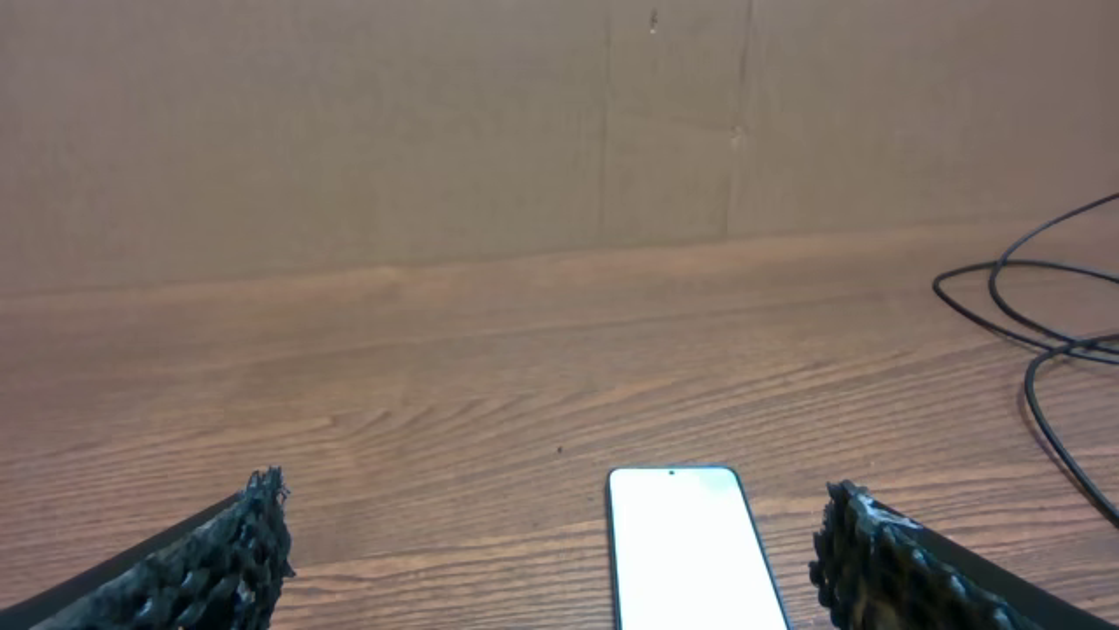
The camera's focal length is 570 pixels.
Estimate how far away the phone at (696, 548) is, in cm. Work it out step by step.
True size ≈ 7.5 cm
Endpoints: (612, 551), (761, 546)
Apparent size = √((761 - 612)² + (551 - 546)²) = 149 px
Distance from the camera = focal length · true size / apparent size = 570 · 7.5 / 149 = 28.7 cm
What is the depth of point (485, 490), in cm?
32.9
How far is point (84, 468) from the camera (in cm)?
35.1
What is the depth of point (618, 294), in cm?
54.3
